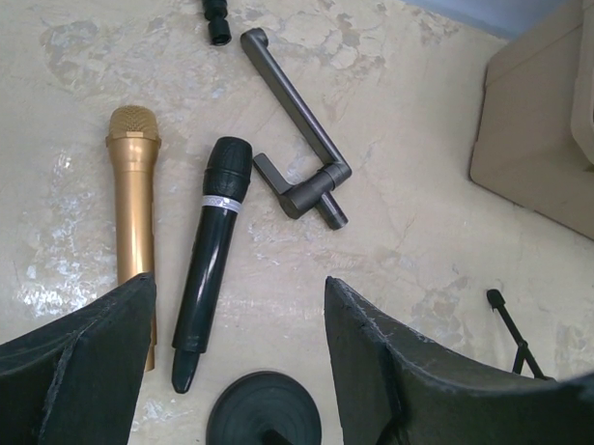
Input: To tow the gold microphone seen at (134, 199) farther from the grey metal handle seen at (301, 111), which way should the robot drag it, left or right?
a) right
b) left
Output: b) left
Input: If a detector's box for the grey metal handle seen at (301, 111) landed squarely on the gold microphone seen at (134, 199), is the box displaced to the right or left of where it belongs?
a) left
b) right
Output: a) left
